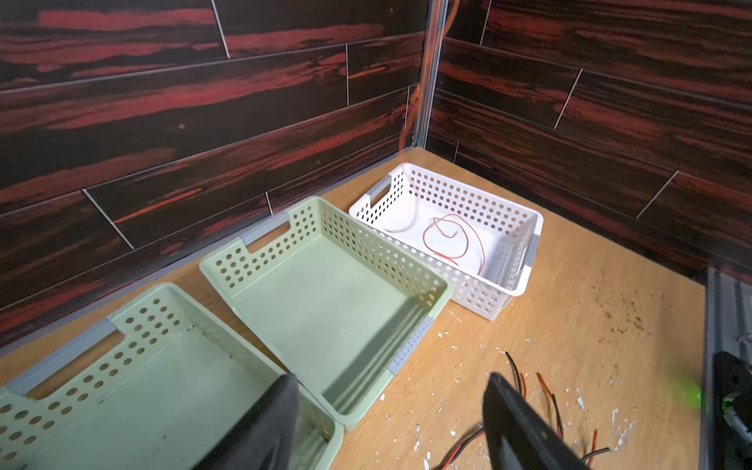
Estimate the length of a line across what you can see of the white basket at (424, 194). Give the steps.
Real size ≈ 29.6 cm
Edge pixels: (353, 204), (530, 272)
Apparent size = √((530 − 353)² + (272 − 204)²) = 190 px
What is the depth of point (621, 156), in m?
0.532
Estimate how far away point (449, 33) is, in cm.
65.6
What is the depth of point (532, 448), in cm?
6.2
